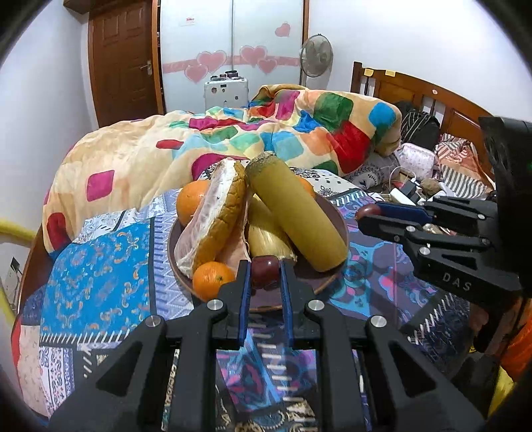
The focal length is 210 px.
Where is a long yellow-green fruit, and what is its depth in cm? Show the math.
Position in the image: (276, 185)
Edge pixels: (256, 157), (337, 265)
Apparent span = √((337 - 256)² + (265 - 157)²) = 135 px
Real span ≈ 11.1 cm
Depth = focal length × real span / apparent span = 210 × 11.1 / 135 = 17.3 cm
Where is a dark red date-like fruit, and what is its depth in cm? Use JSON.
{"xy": [265, 267], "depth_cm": 11.3}
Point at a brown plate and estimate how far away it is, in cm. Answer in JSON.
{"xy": [265, 300], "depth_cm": 15.5}
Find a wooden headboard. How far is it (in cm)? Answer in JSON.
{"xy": [392, 87], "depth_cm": 101.5}
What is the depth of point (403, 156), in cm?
76.1
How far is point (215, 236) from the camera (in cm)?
15.4
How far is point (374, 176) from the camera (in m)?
0.63
